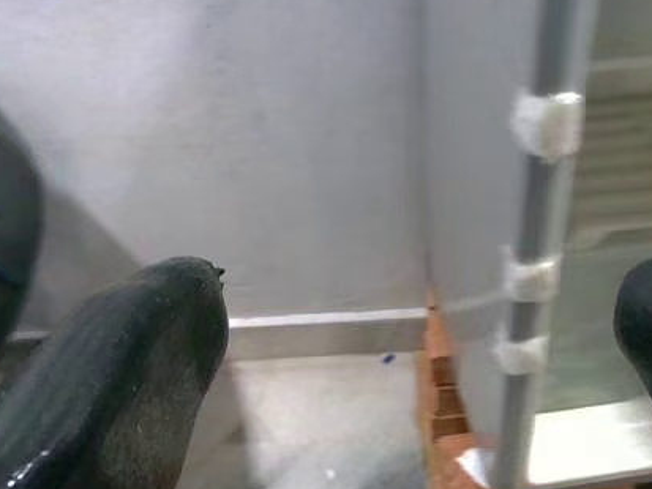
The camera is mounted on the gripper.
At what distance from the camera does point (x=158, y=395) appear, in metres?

0.079

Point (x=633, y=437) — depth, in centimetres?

66.1

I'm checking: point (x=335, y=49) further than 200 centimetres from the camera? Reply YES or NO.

NO

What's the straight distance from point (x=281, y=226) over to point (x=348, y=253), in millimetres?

111

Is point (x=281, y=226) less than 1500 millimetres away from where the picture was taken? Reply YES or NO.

YES

